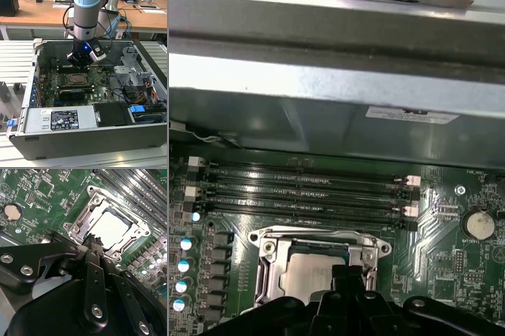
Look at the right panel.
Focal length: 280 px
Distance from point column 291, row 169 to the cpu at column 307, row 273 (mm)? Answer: Approx. 73 millimeters
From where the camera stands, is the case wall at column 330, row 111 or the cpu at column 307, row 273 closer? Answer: The case wall
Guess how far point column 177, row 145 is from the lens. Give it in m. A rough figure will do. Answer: Approx. 0.20 meters
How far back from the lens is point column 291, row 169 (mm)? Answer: Approx. 199 millimeters
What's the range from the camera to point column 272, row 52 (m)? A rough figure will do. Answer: Approx. 0.05 meters
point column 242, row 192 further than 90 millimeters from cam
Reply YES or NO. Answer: YES
